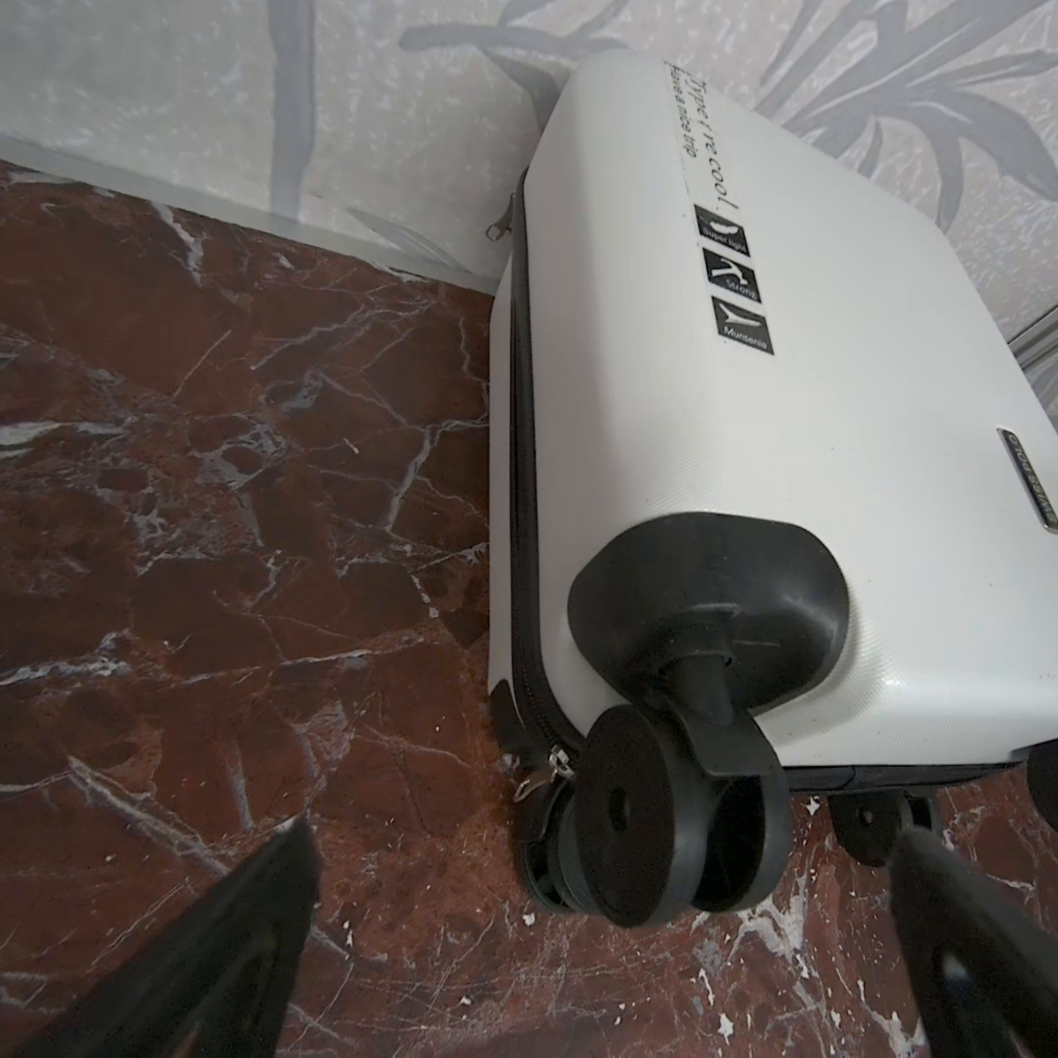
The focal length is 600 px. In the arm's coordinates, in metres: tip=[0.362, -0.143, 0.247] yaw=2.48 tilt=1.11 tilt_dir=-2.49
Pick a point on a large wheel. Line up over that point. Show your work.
Large wheel: at (642, 787)
Spot straight below the gripper: (352, 921)
Error right in the image ≈ 0.047 m
Error up in the image ≈ 0.026 m
Image right, in the arm's axes = (cos(yaw), sin(yaw)) = (cos(2.48), sin(2.48)) = (-0.789, 0.614)
Image up, in the arm's axes = (-sin(yaw), cos(yaw)) = (-0.614, -0.789)
Move = error right × image right + error up × image up = 0.047 × (-0.789, 0.614) + 0.026 × (-0.614, -0.789) = (-0.053, 0.008) m
New position = tip + move = (0.362, -0.143) + (-0.053, 0.008) = (0.309, -0.135) m
Distance to move = √((-0.053)² + 0.008²) = 0.054 m
Lined up before the move (within 0.02 m)? 0.054 ≥ 0.02, so no
